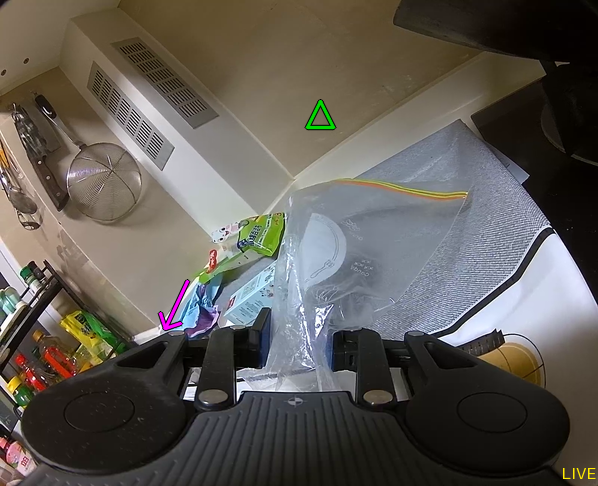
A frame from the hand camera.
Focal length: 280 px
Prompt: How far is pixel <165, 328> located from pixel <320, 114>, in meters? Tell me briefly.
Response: Around 0.476 m.

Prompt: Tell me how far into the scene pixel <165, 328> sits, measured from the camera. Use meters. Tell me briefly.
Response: It's 0.447 m away.

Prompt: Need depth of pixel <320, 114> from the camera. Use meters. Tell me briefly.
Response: 0.469 m, roughly.

